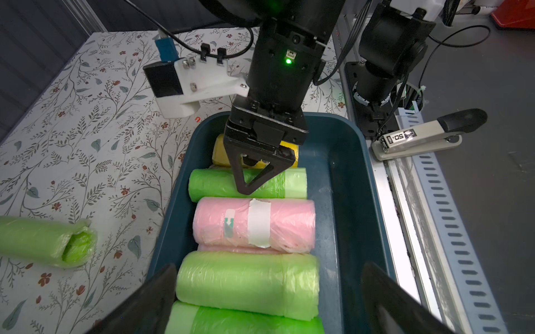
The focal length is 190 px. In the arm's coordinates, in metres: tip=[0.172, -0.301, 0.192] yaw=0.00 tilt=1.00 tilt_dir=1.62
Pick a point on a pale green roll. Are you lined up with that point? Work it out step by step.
Pale green roll: at (192, 319)
Spot straight below the gripper: (275, 276)
Gap right in the picture ≈ -0.077 m
Gap up in the picture ≈ -0.032 m
Picture right, in the arm's axes = (cos(yaw), sin(yaw)) = (cos(0.00), sin(0.00)) = (1.000, 0.000)
Picture up, in the arm's axes = (-sin(yaw), cos(yaw)) = (0.000, 1.000)
Move = gap right × picture right + gap up × picture up = -0.077 × (1.000, 0.000) + (-0.032) × (0.000, 1.000) = (-0.077, -0.032) m
Target = tip + move = (0.172, -0.301) + (-0.077, -0.032) = (0.095, -0.333) m
Distance to move = √((-0.077)² + (-0.032)²) = 0.083 m
Lined up (within 0.02 m)? 0.083 ≥ 0.02, so no
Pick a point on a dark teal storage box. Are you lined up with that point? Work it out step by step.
Dark teal storage box: at (352, 242)
Spot straight below the gripper: (275, 276)
Gap right in the picture ≈ 0.100 m
Gap up in the picture ≈ 0.038 m
Picture right, in the arm's axes = (cos(yaw), sin(yaw)) = (cos(0.00), sin(0.00)) = (1.000, 0.000)
Picture up, in the arm's axes = (-sin(yaw), cos(yaw)) = (0.000, 1.000)
Move = gap right × picture right + gap up × picture up = 0.100 × (1.000, 0.000) + 0.038 × (0.000, 1.000) = (0.100, 0.038) m
Target = tip + move = (0.172, -0.301) + (0.100, 0.038) = (0.272, -0.263) m
Distance to move = √(0.100² + 0.038²) = 0.107 m
Lined up (within 0.02 m)? 0.107 ≥ 0.02, so no
